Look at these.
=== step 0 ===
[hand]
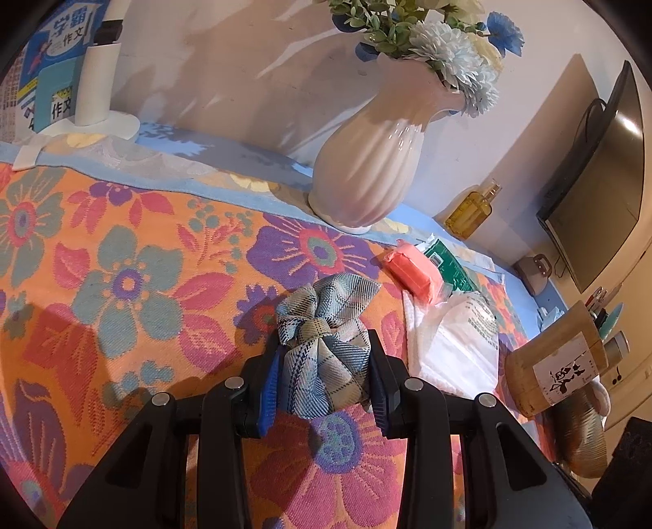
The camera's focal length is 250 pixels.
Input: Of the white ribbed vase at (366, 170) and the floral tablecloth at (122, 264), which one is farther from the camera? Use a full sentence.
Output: Of the two, the floral tablecloth at (122, 264) and the white ribbed vase at (366, 170), the farther is the white ribbed vase.
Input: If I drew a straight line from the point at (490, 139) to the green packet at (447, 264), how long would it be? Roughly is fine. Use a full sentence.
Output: The point at (490, 139) and the green packet at (447, 264) sit about 10 inches from each other.
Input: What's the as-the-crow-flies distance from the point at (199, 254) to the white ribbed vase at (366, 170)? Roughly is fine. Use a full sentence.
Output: The point at (199, 254) and the white ribbed vase at (366, 170) sit about 5 inches from each other.
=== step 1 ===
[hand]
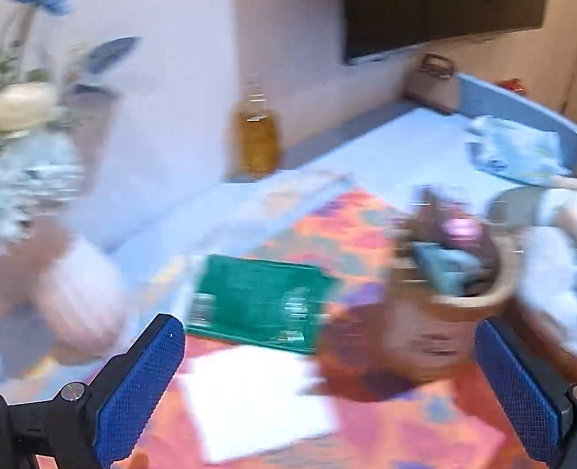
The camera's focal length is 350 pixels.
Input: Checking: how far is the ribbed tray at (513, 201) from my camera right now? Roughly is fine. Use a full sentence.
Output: The ribbed tray at (513, 201) appears at a camera distance of 13 inches.
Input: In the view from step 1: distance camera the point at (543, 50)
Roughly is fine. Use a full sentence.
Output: The point at (543, 50) has a depth from the camera of 42 inches.
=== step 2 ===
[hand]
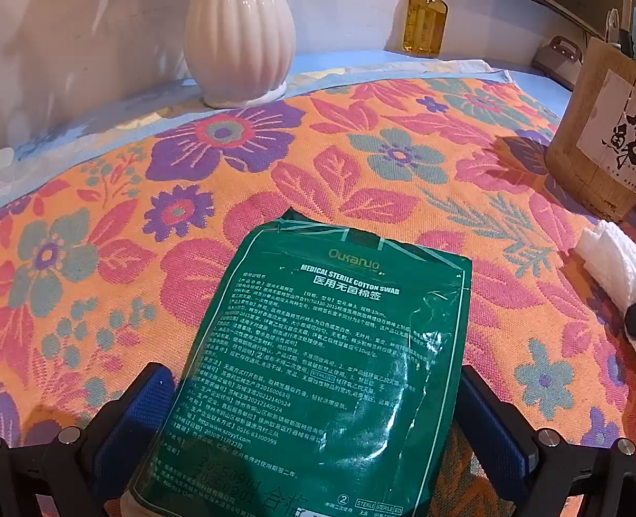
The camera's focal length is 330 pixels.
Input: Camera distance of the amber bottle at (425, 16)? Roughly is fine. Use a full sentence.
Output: From where the picture was taken, the amber bottle at (425, 16) is about 13 inches away.
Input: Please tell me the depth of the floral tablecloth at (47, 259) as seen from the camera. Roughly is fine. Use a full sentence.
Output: From the lens, the floral tablecloth at (47, 259) is about 5 inches away.
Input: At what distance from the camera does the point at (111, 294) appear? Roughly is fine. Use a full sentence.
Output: The depth of the point at (111, 294) is 5 inches.
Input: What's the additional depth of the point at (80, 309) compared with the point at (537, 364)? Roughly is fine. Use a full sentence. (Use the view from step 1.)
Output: Behind the point at (537, 364), at a greater camera distance, sits the point at (80, 309), by 7 inches.
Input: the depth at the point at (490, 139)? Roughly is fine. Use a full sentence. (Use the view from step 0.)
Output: The estimated depth of the point at (490, 139) from the camera is 12 inches.
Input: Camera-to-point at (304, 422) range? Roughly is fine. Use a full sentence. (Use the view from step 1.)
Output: The distance from the camera to the point at (304, 422) is 10 inches.
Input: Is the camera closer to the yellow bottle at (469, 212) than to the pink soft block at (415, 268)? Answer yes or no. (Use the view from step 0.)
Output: No.
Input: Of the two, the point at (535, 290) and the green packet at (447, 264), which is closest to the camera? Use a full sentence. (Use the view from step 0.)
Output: From the camera's viewpoint, the closer of the point at (535, 290) and the green packet at (447, 264) is the green packet at (447, 264).
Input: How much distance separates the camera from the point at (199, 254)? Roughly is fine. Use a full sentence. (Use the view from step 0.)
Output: The point at (199, 254) sits 5 inches from the camera.
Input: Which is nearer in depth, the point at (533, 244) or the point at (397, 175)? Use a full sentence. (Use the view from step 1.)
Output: Looking at the point at (533, 244) and the point at (397, 175), what sits nearer the lens is the point at (533, 244).
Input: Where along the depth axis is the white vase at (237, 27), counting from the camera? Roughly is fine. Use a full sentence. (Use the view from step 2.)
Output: The distance from the camera to the white vase at (237, 27) is 7 inches.
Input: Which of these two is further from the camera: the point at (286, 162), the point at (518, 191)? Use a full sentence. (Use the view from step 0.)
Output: Of the point at (286, 162) and the point at (518, 191), the more remote from the camera is the point at (518, 191).
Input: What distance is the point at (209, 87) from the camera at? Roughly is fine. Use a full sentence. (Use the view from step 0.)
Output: The camera sees the point at (209, 87) at a depth of 9 inches.
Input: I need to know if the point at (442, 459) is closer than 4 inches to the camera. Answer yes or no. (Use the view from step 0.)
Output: Yes.
